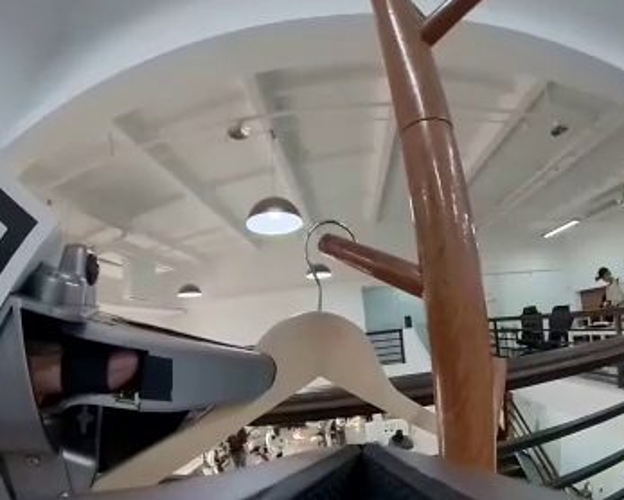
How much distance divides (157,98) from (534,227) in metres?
7.143

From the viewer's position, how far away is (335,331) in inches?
7.12

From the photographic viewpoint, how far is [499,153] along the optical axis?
3533 mm

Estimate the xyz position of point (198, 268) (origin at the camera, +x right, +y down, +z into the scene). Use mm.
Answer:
(-2601, 367, 6205)

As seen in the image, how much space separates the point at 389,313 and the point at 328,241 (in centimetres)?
609.7

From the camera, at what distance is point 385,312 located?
231.56 inches

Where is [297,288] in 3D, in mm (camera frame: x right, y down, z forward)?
(-330, 846, 6035)

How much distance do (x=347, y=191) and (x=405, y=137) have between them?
5008 mm

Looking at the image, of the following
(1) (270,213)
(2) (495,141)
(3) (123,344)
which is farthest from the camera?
(2) (495,141)

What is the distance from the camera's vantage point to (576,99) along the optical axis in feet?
7.268

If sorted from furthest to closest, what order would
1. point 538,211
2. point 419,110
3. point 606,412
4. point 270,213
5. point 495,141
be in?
1. point 538,211
2. point 495,141
3. point 270,213
4. point 606,412
5. point 419,110

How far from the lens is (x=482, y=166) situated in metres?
3.790

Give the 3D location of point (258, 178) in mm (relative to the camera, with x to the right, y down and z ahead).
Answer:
(-827, -1088, 4259)

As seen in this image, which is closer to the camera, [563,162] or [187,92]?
[187,92]

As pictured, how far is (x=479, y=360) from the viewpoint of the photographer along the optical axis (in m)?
0.106

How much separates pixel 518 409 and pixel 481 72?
5.040m

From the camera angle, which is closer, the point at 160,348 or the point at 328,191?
the point at 160,348

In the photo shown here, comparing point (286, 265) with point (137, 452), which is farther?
point (286, 265)

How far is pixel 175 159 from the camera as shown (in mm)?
3529

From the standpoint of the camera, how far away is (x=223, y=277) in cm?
611.7

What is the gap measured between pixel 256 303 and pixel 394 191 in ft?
12.358

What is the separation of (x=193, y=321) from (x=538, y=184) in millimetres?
7674

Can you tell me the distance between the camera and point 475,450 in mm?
93
